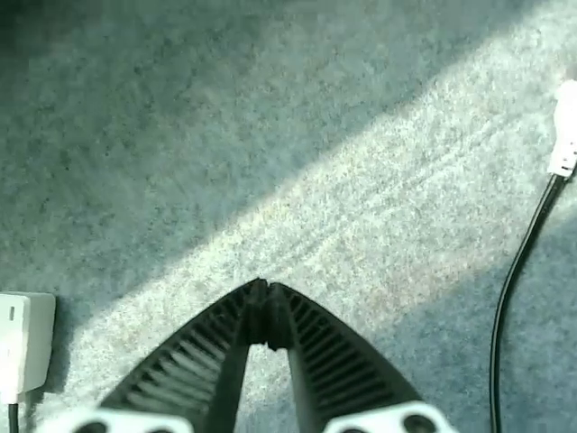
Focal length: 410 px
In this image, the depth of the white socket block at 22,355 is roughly 203 millimetres.
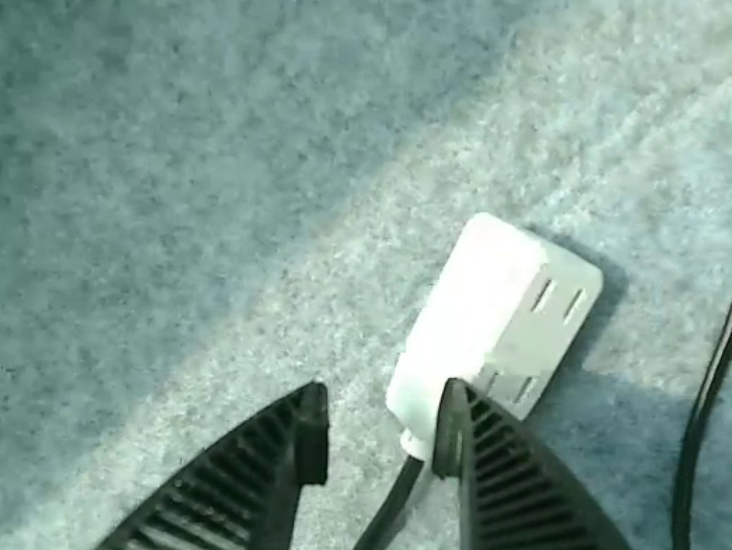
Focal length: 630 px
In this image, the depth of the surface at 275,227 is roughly 162 millimetres.
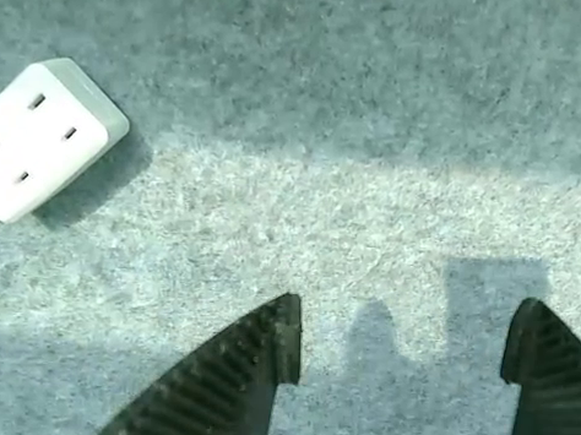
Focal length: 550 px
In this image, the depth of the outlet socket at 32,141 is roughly 172 millimetres.
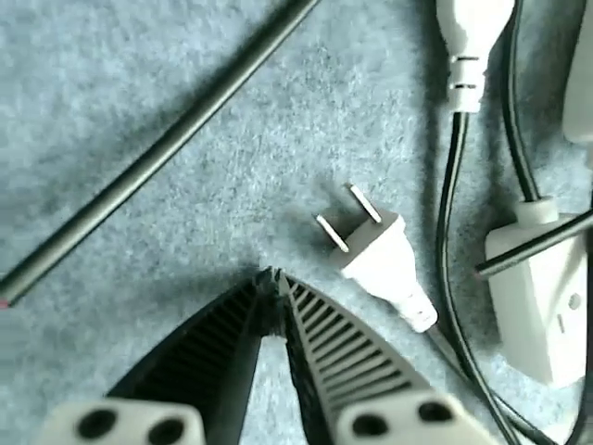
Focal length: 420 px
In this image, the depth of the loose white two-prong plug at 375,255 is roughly 114 millimetres.
